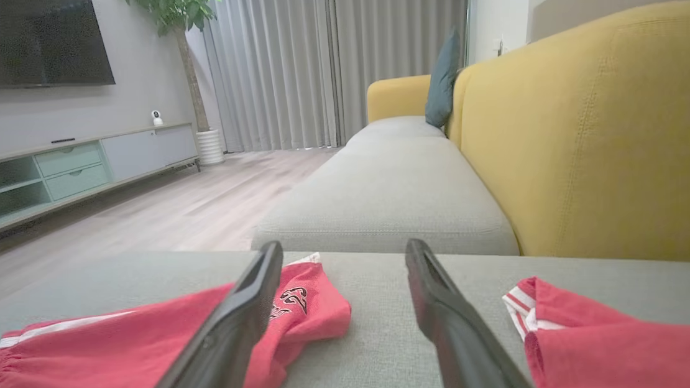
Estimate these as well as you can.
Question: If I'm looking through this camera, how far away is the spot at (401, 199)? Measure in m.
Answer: 0.67

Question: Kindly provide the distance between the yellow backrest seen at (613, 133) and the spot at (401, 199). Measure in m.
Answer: 0.36

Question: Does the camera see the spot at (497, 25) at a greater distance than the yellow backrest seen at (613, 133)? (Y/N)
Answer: Y.

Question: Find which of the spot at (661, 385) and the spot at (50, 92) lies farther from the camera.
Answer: spot at (50, 92)

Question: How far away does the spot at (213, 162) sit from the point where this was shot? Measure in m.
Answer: 3.47

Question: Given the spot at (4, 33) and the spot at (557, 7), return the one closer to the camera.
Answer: spot at (557, 7)

